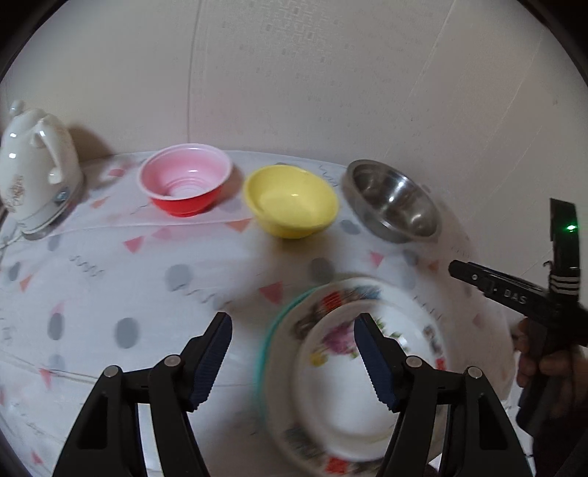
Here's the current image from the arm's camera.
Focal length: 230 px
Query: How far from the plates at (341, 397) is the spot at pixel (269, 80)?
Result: Approximately 44.1 cm.
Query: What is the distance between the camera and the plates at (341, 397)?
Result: 18.9 cm or so.
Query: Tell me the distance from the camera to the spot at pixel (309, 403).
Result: I'd estimate 17.4 cm.
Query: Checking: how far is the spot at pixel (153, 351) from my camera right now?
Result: Somewhere near 18.6 cm.
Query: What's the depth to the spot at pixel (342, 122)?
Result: Looks like 38.0 cm.
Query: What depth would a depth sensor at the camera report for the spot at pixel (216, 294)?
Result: Close to 23.9 cm.
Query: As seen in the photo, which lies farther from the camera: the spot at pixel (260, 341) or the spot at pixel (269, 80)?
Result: The farther one is the spot at pixel (269, 80).
